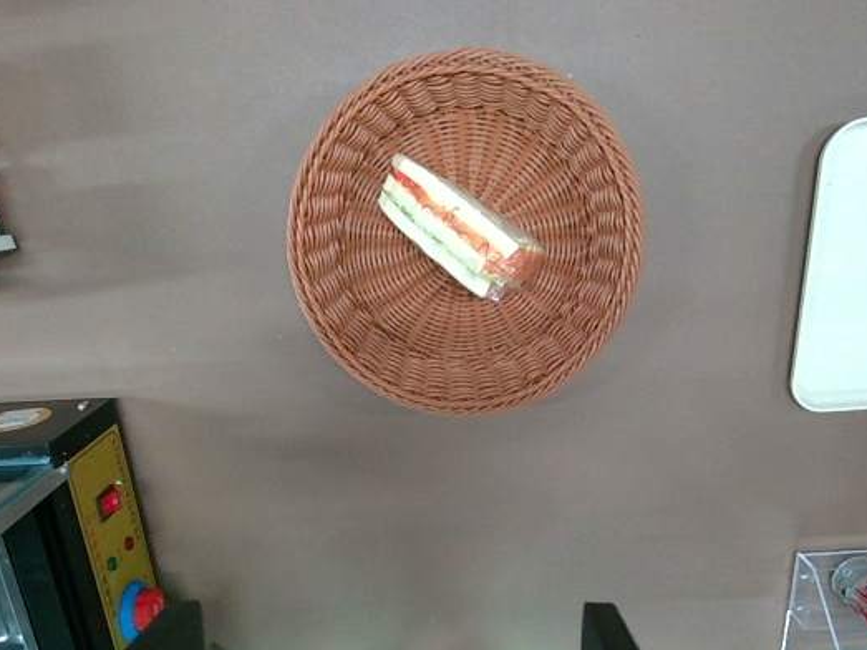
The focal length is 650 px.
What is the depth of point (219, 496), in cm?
67.2
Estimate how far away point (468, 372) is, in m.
0.596
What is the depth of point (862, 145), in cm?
55.5
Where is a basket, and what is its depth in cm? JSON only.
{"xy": [358, 317], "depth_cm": 58.4}
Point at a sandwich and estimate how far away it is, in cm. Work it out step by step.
Location: (460, 227)
Opposite edges: (432, 259), (474, 199)
Size in pixels = sqrt((474 - 432)^2 + (259 - 199)^2) = 73 px
Physical size ≈ 5.4 cm
Depth = focal length * physical size / size in pixels = 650 * 5.4 / 73 = 48.1 cm
